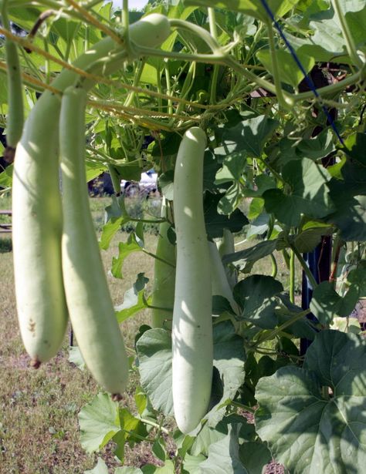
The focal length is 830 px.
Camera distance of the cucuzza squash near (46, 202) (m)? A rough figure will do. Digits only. 1.2
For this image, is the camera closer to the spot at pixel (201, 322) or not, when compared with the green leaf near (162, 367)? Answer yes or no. yes
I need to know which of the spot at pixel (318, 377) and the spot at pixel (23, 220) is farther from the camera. spot at pixel (318, 377)
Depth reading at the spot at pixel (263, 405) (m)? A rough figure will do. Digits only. 1.8
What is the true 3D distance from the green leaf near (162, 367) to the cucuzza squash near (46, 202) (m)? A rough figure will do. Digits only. 0.8
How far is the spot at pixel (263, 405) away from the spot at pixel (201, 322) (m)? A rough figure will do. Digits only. 0.4
